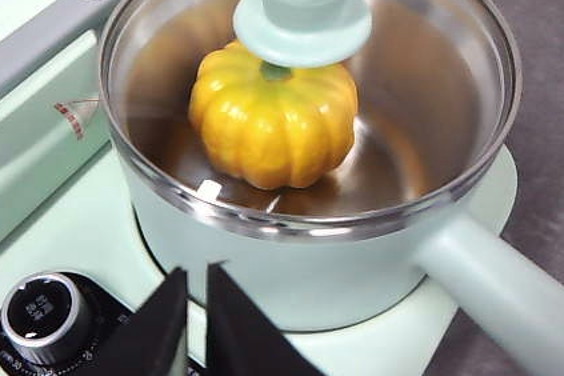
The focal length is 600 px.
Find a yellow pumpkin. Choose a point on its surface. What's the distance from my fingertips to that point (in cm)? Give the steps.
Where the fingertips would meet: pixel (199, 286), depth ≈ 12.3 cm
Yellow pumpkin: pixel (274, 124), depth ≈ 26.7 cm
Ahead = object depth - fingertip depth = 26.7 - 12.3 = 14.4 cm
Right of the fingertips ≈ 3.4 cm
Down from the fingertips ≈ -3.7 cm
Straight-line distance = √(ahead² + right² + down²) = √(14.4² + 3.4² + (-3.7)²) = 15.3 cm
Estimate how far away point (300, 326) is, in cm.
25.2
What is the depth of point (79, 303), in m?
0.250
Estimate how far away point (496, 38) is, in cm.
22.8
